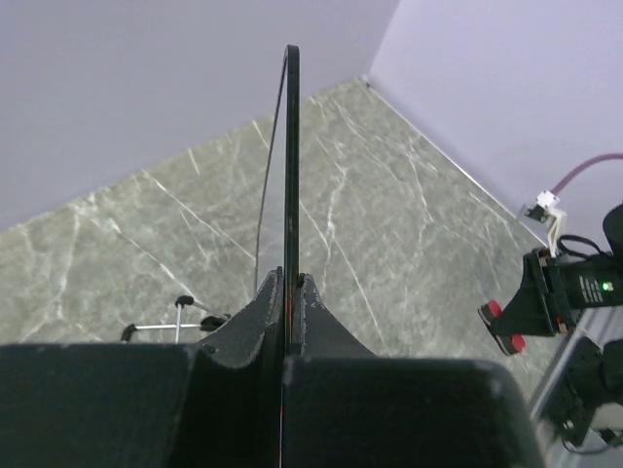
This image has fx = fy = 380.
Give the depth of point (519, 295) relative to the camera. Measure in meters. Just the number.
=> 0.472
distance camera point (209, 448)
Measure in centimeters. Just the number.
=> 4.5
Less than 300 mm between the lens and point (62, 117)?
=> Nope
